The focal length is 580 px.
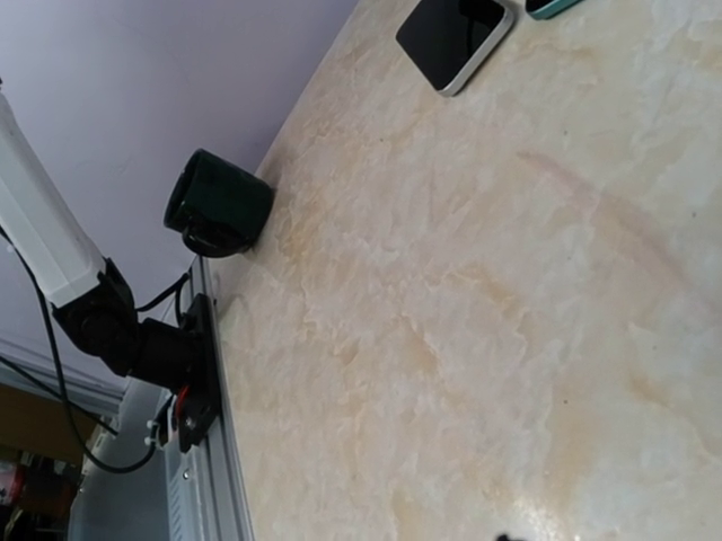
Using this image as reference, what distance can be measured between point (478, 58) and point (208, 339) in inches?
14.88

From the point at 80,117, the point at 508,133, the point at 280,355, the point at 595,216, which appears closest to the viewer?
the point at 595,216

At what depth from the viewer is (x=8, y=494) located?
0.834 metres

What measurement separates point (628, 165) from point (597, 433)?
0.112 m

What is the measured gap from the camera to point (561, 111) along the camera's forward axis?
27.5 centimetres

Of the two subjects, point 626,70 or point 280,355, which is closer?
point 626,70

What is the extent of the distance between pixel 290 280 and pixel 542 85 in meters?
0.258

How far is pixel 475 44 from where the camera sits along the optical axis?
13.70 inches

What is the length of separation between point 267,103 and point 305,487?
19.29 inches

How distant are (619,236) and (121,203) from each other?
627 millimetres

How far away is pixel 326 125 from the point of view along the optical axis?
54.3cm

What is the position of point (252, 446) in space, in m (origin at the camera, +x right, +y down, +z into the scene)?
(-0.077, 0.132, 0.417)

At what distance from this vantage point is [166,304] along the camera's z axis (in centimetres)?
75.1

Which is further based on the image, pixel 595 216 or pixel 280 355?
pixel 280 355

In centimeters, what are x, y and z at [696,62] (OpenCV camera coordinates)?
(14.4, -8.8, 21.3)

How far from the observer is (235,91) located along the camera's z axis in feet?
2.188

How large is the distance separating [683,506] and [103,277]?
1.557 ft

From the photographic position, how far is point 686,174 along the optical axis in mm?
202

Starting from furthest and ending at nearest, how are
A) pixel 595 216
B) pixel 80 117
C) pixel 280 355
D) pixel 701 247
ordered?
pixel 80 117
pixel 280 355
pixel 595 216
pixel 701 247

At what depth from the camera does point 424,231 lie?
338mm

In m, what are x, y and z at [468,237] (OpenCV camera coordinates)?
(0.060, -0.018, 0.301)

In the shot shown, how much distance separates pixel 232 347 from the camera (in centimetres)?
52.5

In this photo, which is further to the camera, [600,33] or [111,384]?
[111,384]
